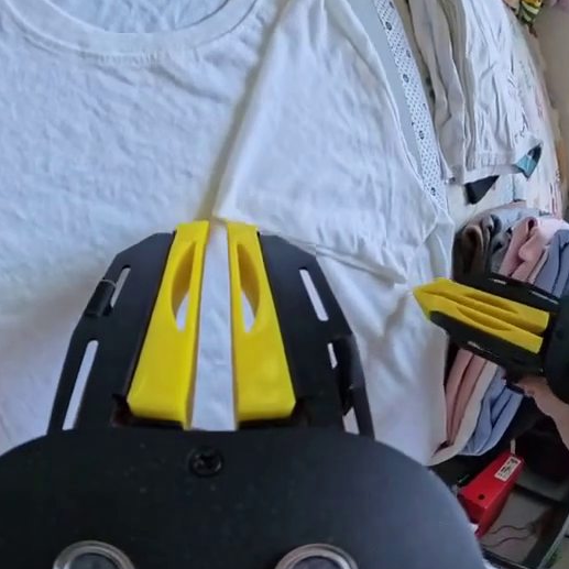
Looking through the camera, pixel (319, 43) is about 167 mm away.
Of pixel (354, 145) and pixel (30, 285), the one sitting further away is pixel (354, 145).
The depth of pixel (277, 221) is 169 mm.
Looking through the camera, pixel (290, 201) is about 172 mm away.
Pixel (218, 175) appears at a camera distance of 148 mm.
